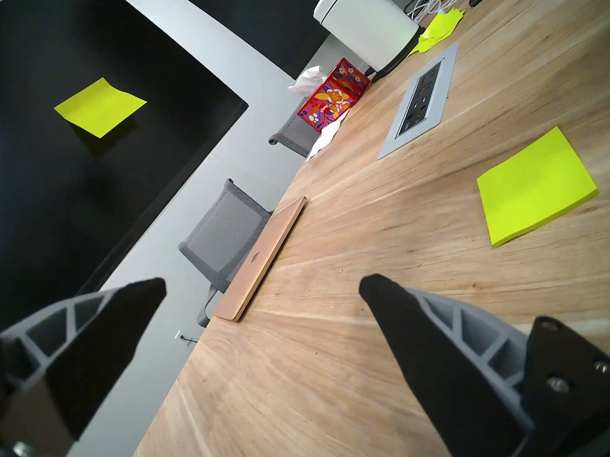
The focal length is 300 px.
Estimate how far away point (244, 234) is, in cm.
140.7
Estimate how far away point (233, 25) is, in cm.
139.4
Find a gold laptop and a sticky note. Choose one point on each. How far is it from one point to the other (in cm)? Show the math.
Gold laptop: pixel (256, 264), depth ~ 63.5 cm
Sticky note: pixel (542, 182), depth ~ 17.5 cm
Offset across the image ~ 25.1 cm
Depth offset = 63.5 - 17.5 = 46.0 cm
Distance = sqrt(offset across the image**2 + depth offset**2) = sqrt(25.1**2 + 46.0**2) = 52.4 cm
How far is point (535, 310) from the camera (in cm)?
13.6
